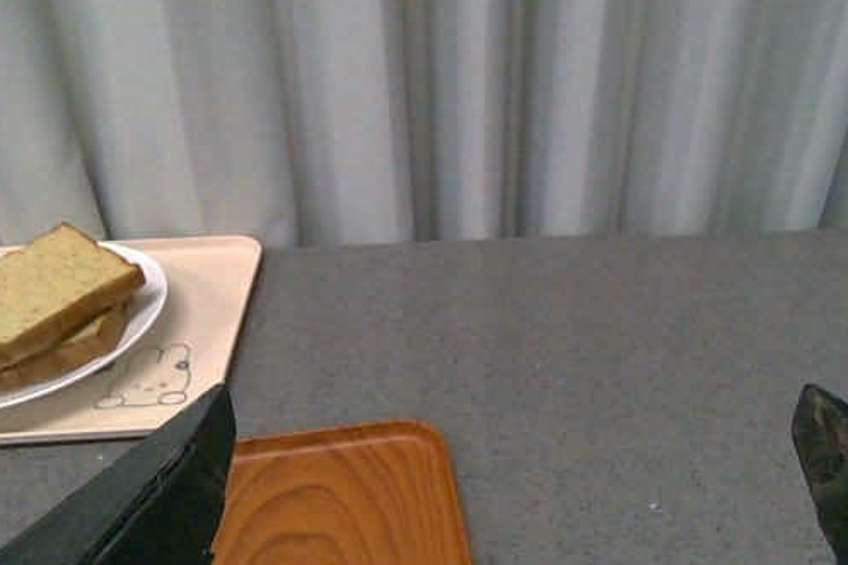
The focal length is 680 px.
How do I reposition the tool tip sideways and up or down so it's aimed at the orange tray seen at (343, 552) in centimetres?
6.7 cm to the left, then 28.1 cm down
How far past the fingertips, in the pointing direction, is the orange tray seen at (343, 552) in centimetres?
~17.7 cm
